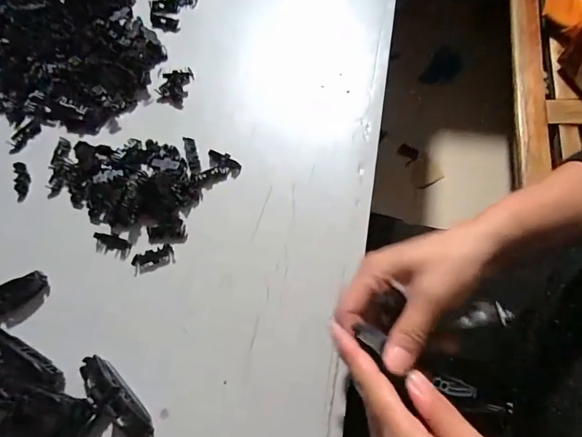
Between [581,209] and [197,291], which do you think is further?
[197,291]

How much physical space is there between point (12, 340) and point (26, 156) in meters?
0.18

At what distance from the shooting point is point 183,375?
13.35 inches

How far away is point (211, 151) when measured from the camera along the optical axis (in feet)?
1.34

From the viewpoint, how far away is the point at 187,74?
1.483 ft

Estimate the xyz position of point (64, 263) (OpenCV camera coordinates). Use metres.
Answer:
(-0.200, 0.040, 0.385)

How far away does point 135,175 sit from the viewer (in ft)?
1.32

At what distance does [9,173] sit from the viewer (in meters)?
0.43

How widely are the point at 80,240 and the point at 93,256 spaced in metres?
0.02

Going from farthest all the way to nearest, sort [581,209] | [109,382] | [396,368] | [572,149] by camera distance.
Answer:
1. [572,149]
2. [109,382]
3. [581,209]
4. [396,368]

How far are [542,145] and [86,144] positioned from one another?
651 mm

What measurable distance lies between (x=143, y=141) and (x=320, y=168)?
0.18 m

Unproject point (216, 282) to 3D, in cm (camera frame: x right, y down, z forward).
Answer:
(-6.3, 5.5, 36.4)

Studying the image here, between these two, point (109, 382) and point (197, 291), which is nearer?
point (109, 382)

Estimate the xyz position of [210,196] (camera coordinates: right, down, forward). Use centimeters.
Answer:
(-7.4, -2.0, 39.4)

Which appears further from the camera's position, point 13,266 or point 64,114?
point 64,114

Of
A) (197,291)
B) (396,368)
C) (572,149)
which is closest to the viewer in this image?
(396,368)

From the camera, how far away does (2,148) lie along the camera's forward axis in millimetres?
446

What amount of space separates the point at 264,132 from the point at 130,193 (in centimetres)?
14.0

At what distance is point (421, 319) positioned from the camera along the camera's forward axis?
0.26m

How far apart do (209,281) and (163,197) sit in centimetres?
9.0

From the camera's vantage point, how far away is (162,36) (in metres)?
0.48

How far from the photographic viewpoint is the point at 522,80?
700 mm
